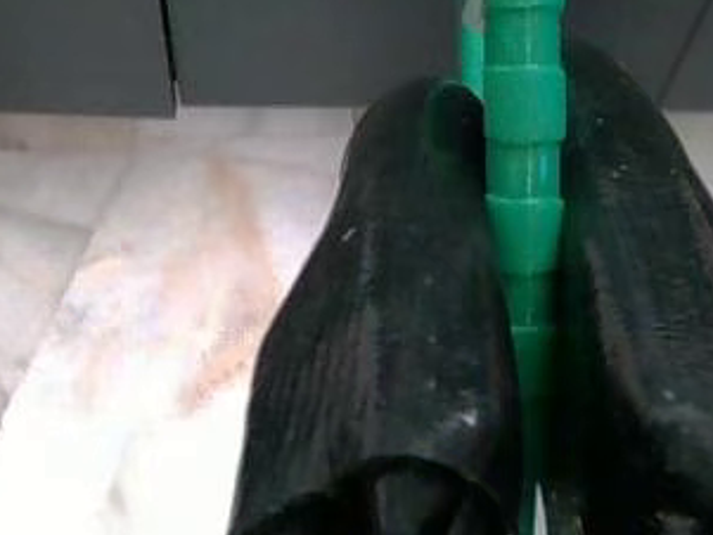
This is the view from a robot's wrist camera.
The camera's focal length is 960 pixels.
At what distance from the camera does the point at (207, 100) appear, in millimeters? 731 millimeters.
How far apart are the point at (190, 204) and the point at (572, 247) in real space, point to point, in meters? 0.923 meters.
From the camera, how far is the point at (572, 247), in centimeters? 6.7 centimeters.
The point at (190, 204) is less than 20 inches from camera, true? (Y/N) N.
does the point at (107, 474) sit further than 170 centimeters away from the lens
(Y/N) N.
